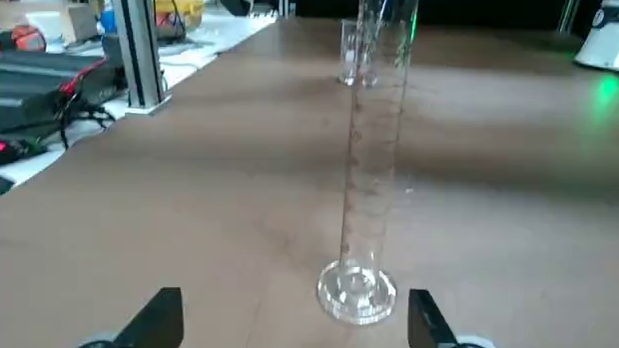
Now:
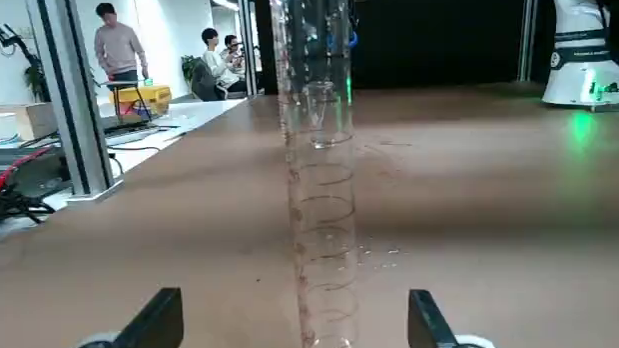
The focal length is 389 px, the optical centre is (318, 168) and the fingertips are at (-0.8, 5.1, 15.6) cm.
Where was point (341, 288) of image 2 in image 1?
[377, 217]
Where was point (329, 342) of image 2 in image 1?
[359, 253]
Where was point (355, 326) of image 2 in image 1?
[381, 244]
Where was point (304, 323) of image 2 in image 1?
[343, 237]
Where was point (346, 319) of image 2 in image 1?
[375, 239]
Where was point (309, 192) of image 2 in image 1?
[365, 135]
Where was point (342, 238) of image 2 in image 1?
[384, 181]
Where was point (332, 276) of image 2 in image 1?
[372, 207]
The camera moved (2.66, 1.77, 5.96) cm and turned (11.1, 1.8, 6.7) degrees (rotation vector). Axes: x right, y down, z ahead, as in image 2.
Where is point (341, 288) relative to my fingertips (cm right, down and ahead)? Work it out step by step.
Match in image 1: (377, 217)
Lens distortion: small
With the camera's turn undone = (377, 217) rotated by (-11.1, -1.8, -6.7) degrees = (377, 289)
Disparity in x = 377 - 341 = 36 px
Pixels from centre = 377 - 318 = 59 px
Depth = (focal length * move right - pixels from centre * move ahead) / disparity = (389 * 2.66 - 59 * 5.96) / 36 = (1034.74 - 351.64) / 36 = 683.1 / 36 = 19.0 cm
Right of the camera = (x - centre x) * depth / focal length = (341 - 318) * 19.0 / 389 = 1.1 cm
Down from the camera = (y - centre y) * depth / focal length = (288 - 168) * 19.0 / 389 = 5.9 cm
From the fingertips = (right, down, depth) - fingertips = (1.1, 5.9, 19.0) - (-0.8, 5.1, 15.6) = (1.9, 0.8, 3.4) cm
Between the fingers? no
